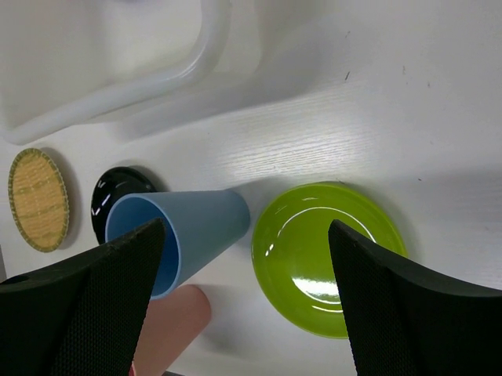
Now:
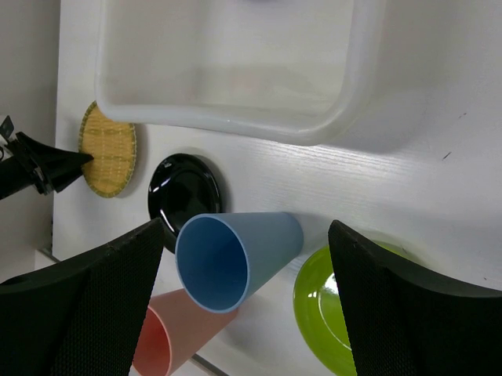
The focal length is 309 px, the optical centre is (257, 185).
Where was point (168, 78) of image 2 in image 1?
[76, 96]
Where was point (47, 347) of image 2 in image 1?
on the gripper
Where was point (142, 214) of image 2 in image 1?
hidden
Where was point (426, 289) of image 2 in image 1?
on the gripper
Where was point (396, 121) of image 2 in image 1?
[294, 62]
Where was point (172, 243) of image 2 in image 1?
hidden
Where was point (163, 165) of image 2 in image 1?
[98, 187]
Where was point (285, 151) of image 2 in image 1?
[207, 130]
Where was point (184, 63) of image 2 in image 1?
[91, 79]
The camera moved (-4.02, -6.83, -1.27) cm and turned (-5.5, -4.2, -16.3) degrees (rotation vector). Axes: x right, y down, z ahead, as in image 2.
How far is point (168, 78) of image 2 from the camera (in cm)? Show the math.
Same point in image 1: (76, 96)
Lens distortion: small
Without the rotation = (76, 96) rotated by (5.5, 4.2, 16.3) degrees = (134, 22)
Parallax in y = 22 - 78 = -56 px
Pixels from centre = 22 - 185 = -163 px
Depth = (focal length * move down - pixels from centre * move ahead) / parallax = (309 * (-6.83) - (-163) * (-1.27)) / (-56) = (-2110.47 - 207.01) / (-56) = -2317.48 / (-56) = 41.4 cm
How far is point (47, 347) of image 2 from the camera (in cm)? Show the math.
Same point in image 1: it moves with the camera, so can't triangulate
Depth by eye ~ 6.8 cm
